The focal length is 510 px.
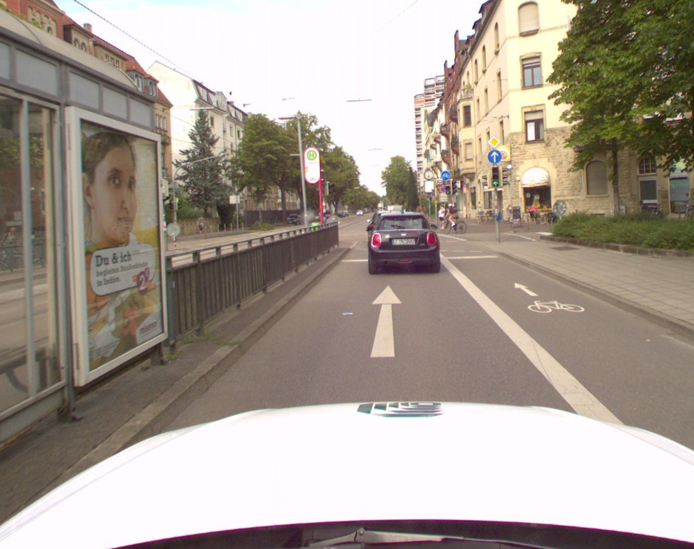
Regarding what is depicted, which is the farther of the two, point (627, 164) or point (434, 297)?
point (627, 164)

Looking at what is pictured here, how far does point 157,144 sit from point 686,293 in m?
7.30

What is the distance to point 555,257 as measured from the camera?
12.8 meters

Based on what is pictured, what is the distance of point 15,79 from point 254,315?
14.1 feet

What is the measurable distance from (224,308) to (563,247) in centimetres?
1187

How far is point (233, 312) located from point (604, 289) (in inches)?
230

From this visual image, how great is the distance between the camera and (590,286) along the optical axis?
338 inches

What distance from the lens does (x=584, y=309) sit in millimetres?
7107

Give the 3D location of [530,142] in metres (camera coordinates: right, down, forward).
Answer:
(11.80, -8.33, 31.00)

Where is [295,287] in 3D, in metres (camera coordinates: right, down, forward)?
(-0.85, 0.19, 9.19)

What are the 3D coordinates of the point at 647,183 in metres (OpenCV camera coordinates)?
(17.15, -5.05, 27.29)

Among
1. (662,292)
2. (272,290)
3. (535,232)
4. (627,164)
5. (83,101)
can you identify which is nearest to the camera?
(83,101)

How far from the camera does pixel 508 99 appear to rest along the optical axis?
3199 cm

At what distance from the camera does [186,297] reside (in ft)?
18.5

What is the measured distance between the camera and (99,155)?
12.6 feet

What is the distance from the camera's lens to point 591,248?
45.9ft

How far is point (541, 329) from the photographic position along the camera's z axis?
631 centimetres

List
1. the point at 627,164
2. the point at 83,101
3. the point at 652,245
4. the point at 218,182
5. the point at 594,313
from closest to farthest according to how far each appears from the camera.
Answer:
1. the point at 83,101
2. the point at 594,313
3. the point at 652,245
4. the point at 627,164
5. the point at 218,182

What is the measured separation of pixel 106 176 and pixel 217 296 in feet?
9.18

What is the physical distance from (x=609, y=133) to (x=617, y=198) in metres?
3.85

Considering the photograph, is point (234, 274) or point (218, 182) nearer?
point (234, 274)

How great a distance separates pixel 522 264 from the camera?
12807 mm

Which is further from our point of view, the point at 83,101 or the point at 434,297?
the point at 434,297
